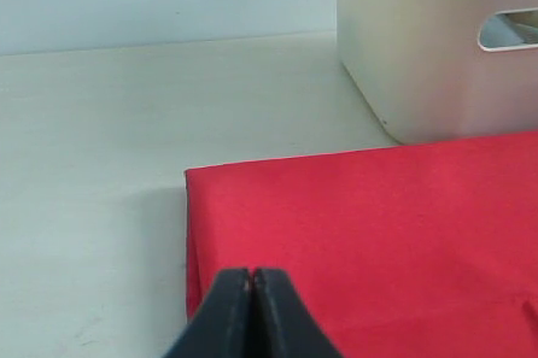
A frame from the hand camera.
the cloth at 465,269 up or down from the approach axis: down
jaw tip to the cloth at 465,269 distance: 0.269 m
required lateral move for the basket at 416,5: right
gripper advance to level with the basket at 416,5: 0.313 m
